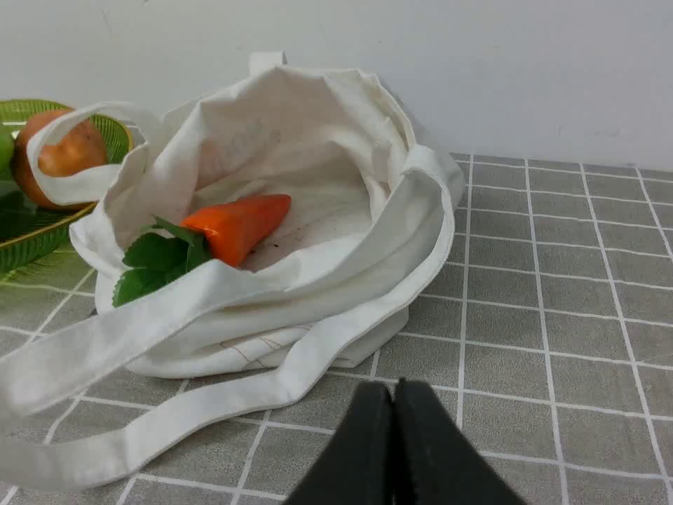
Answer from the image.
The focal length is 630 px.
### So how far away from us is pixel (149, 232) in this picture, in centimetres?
Somewhere near 37.8cm.

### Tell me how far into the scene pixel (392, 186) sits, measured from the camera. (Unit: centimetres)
Close to 42.3cm.

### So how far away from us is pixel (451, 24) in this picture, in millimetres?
Estimated at 530mm.

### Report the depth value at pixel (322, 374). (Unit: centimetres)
It's roughly 33.7cm from the lens.

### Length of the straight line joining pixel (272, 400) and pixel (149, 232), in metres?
0.126m

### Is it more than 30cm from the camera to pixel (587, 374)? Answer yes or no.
yes

